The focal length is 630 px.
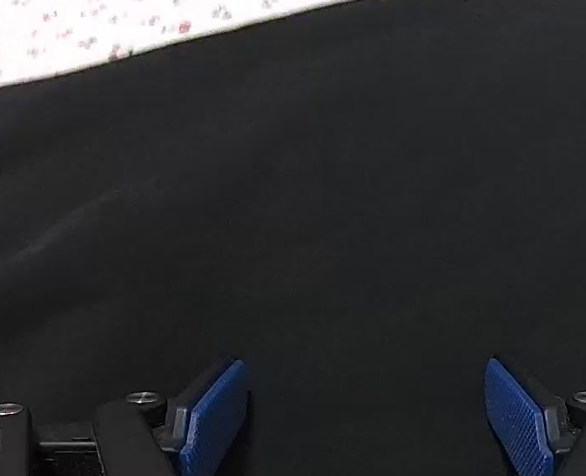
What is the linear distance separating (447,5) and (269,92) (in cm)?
11.9

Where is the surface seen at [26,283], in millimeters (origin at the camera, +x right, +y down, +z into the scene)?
(-78, 13, 170)

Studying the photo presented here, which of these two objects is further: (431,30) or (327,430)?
(431,30)

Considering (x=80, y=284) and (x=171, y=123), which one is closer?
(x=80, y=284)

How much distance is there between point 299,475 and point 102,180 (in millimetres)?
125

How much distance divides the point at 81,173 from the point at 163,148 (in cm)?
3.0

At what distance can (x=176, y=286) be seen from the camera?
0.172 metres

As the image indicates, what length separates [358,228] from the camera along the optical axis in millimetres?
182

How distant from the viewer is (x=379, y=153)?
0.689 ft

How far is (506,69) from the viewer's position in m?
0.251

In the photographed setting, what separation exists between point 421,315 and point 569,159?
90mm

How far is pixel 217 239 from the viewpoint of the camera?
18.3 centimetres

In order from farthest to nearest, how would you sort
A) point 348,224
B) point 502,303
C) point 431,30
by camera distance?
point 431,30
point 348,224
point 502,303

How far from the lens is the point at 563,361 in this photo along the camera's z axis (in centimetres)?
14.8

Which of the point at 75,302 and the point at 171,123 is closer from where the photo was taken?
the point at 75,302

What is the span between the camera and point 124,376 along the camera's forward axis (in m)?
0.152

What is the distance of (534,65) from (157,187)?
16.9 centimetres

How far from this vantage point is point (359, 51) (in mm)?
257

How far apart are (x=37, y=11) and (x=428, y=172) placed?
31.5 centimetres

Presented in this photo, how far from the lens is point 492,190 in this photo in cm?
19.3

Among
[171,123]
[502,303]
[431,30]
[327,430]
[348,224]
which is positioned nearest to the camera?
[327,430]

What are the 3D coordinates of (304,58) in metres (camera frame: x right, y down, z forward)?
(0.004, -0.075, 0.254)

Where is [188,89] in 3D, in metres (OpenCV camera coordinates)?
(-0.042, -0.058, 0.239)
